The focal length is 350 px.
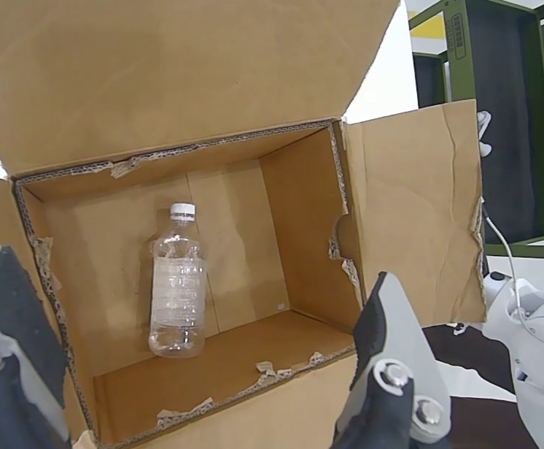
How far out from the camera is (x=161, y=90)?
9.27 inches

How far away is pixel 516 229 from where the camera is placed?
1171 mm

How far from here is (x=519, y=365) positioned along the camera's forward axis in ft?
1.38

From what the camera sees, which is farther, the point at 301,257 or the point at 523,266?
the point at 523,266

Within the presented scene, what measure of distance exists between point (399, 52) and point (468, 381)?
4.932 feet

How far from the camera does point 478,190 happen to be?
1.227 feet

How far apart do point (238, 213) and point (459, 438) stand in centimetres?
78.3

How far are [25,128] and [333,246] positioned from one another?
0.31 metres

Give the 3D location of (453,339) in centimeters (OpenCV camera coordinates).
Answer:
(52.4, 33.3, 108.1)

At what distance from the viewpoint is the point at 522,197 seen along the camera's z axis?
118.9cm

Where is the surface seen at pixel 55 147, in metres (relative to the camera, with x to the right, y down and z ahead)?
(-0.150, -0.055, 0.223)

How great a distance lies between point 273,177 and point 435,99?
116.8cm

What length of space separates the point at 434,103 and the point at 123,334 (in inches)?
54.85

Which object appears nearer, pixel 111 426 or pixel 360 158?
pixel 111 426

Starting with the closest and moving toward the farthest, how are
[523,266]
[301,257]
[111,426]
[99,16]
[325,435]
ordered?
[99,16], [111,426], [325,435], [301,257], [523,266]

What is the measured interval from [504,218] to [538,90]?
0.40 metres

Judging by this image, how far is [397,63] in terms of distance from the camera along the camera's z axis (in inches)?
25.39

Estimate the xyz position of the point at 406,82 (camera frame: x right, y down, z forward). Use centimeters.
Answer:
(22.2, -23.6, 65.5)

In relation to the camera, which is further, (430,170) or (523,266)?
(523,266)

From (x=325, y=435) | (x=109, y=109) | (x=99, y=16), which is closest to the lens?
(x=99, y=16)

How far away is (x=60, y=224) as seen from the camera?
369mm

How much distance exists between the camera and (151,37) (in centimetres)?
20.3

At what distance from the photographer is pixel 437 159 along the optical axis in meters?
0.38
